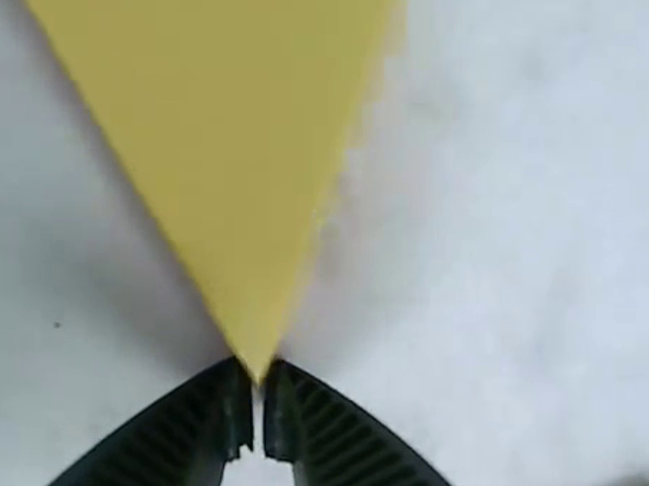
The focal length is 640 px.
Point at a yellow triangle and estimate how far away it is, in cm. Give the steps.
Pixel: (220, 63)
Edges: (122, 164), (395, 4)
Apparent span = sqrt((395 - 122)^2 + (164 - 4)^2) = 316 px
Physical span ≈ 5.1 cm
Depth = focal length * physical span / apparent span = 640 * 5.1 / 316 = 10.3 cm
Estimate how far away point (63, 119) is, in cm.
10.6
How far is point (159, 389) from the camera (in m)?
0.13
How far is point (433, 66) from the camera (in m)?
0.10
